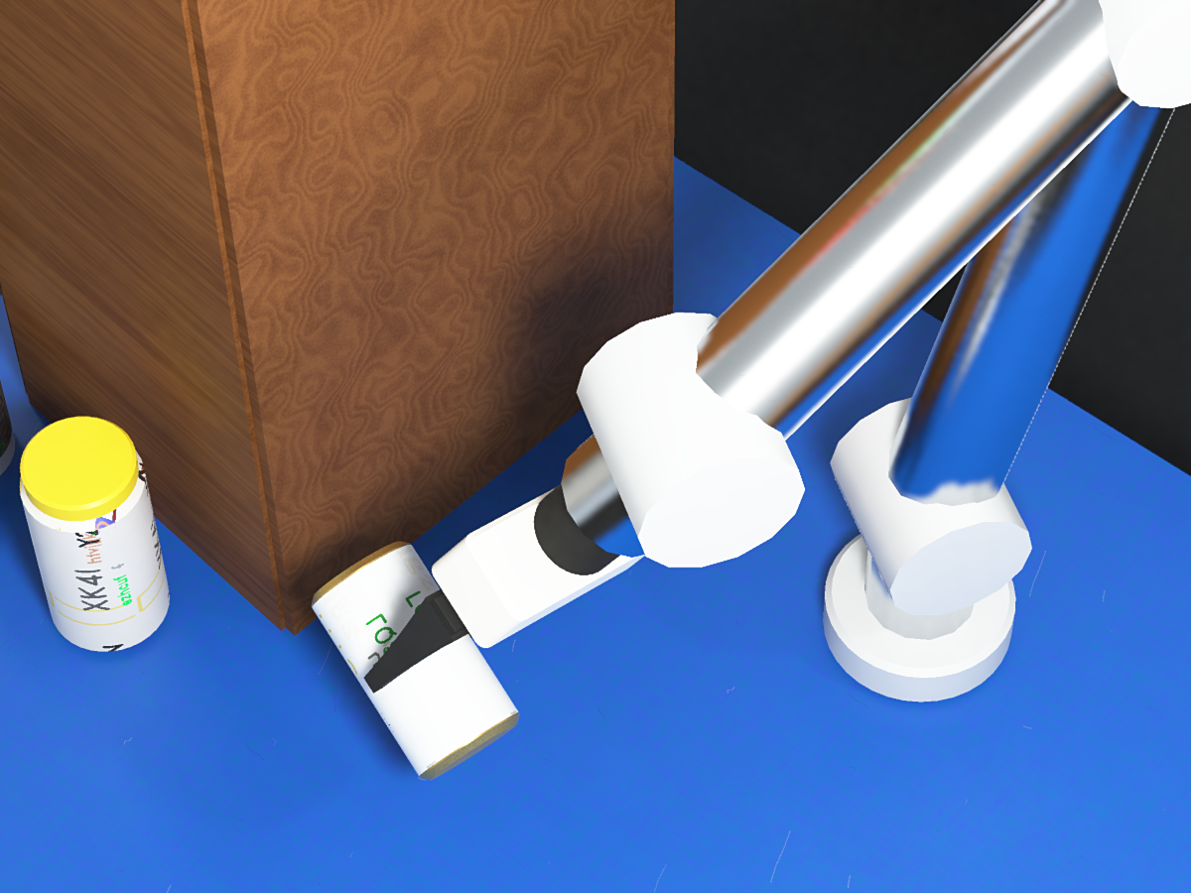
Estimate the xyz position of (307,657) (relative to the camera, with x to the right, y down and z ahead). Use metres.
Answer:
(-0.174, 0.127, 2.117)

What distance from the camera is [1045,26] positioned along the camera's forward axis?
1.693 meters

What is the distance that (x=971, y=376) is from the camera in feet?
6.218

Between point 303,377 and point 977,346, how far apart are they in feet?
1.227

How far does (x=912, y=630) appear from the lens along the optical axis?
6.793ft

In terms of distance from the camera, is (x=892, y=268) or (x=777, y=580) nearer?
(x=892, y=268)

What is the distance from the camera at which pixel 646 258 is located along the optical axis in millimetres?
2165

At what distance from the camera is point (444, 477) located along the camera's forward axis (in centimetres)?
214.4

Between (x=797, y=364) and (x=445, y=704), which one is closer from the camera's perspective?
(x=797, y=364)

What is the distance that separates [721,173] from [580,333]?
23.42 inches

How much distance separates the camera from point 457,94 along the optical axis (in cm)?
189.3

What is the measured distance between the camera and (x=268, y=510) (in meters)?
2.027

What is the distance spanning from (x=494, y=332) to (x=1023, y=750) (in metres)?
0.398

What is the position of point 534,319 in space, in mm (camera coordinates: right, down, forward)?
(-37, -76, 2108)

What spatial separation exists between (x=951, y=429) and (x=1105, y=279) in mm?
589

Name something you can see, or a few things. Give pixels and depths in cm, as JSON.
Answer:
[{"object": "can", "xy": [432, 692], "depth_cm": 193.6}]

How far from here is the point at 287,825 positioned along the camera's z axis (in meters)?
2.050

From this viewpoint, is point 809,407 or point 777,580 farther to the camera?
point 777,580
